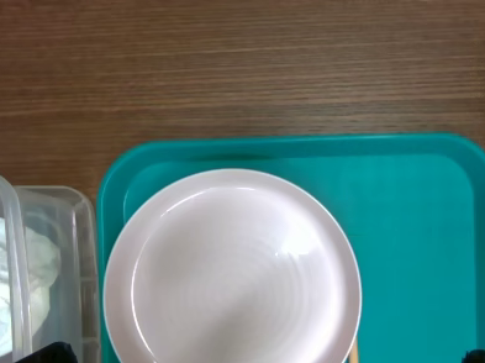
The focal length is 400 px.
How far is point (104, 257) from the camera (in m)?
0.294
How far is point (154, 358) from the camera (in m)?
0.304
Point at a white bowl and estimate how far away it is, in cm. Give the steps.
Location: (235, 292)
Edge pixels: (104, 297), (360, 297)
Span in the image = 360 - 104 = 256 px
Physical span ~ 18.7 cm
Depth = focal length * physical span / span in the image = 400 * 18.7 / 256 = 29.2 cm
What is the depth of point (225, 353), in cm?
30.6
